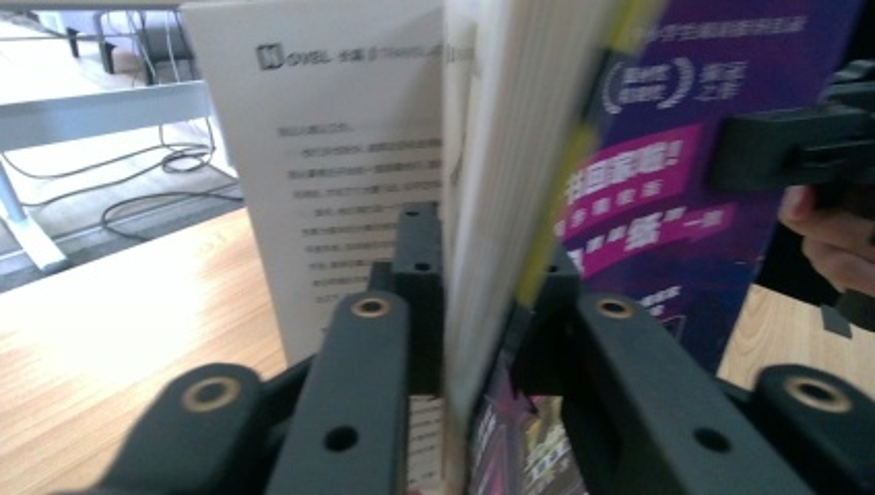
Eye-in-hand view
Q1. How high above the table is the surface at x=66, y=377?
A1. 0.0 cm

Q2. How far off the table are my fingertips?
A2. 19.8 cm

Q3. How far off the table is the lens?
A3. 25.2 cm

